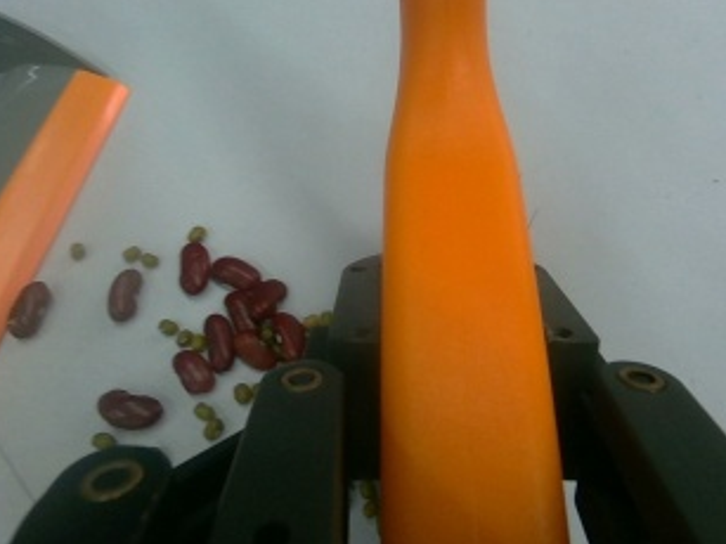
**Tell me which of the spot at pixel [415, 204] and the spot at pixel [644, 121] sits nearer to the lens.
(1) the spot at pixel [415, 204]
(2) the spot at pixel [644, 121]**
(1)

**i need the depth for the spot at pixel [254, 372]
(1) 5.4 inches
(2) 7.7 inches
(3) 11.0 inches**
(1)

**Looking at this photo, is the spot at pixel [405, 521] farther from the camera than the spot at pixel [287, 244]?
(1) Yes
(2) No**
(2)

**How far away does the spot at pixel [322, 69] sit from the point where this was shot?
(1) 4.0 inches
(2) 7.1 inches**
(2)

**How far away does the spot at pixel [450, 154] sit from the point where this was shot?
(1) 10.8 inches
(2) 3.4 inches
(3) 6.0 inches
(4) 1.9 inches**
(2)

